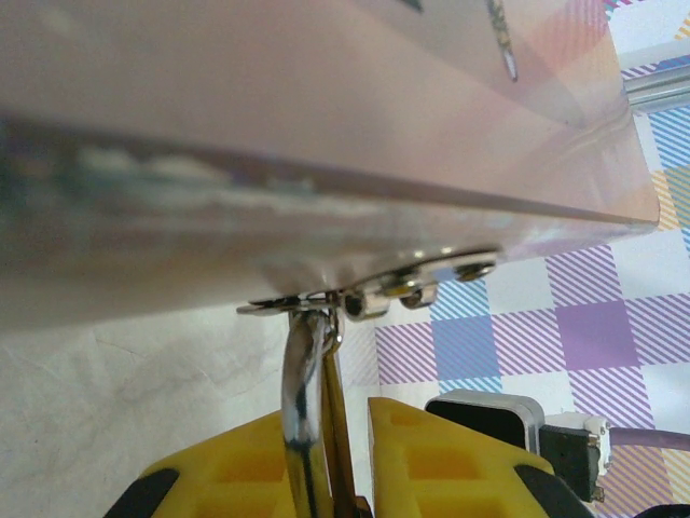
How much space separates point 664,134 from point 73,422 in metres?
0.765

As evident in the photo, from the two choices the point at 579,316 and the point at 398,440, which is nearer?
the point at 398,440

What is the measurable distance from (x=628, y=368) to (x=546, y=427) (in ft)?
1.656

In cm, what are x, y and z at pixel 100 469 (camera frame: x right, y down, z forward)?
(-8.5, 7.4, 14.9)

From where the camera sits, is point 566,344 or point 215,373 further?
point 566,344

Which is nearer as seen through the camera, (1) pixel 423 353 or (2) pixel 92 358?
(2) pixel 92 358

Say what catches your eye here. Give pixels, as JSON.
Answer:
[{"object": "hasp", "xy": [377, 295]}, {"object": "pink box", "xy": [325, 120]}, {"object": "silvery shackle", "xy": [299, 390]}]

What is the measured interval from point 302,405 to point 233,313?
19.8 centimetres

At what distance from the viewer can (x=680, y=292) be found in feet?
1.825

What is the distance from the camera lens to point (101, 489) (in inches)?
5.83

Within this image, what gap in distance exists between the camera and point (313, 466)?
6.1 cm

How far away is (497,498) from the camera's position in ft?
0.188

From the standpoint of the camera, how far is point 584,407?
1.840 ft

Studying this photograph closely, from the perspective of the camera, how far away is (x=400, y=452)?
0.067 metres

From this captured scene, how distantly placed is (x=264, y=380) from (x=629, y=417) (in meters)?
0.519

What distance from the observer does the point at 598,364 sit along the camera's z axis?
0.567m

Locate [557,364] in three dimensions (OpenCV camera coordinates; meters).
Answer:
(0.303, 0.144, 0.582)

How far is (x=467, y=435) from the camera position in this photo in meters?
0.072
